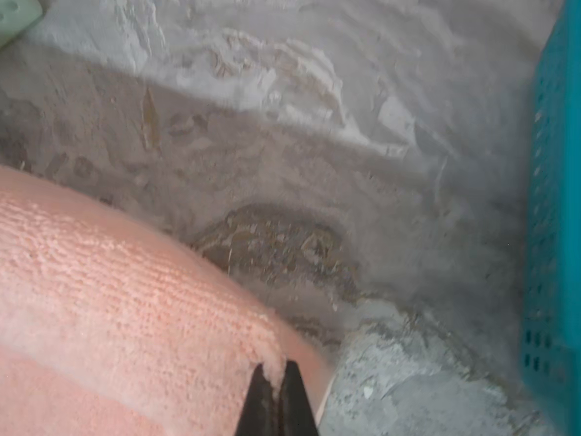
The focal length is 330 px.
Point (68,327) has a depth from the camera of 10.9 cm.
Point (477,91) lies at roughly 22.3 cm from the camera.
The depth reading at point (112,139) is 24.9 cm.
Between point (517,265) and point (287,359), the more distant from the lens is point (517,265).
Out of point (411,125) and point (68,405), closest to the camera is point (68,405).
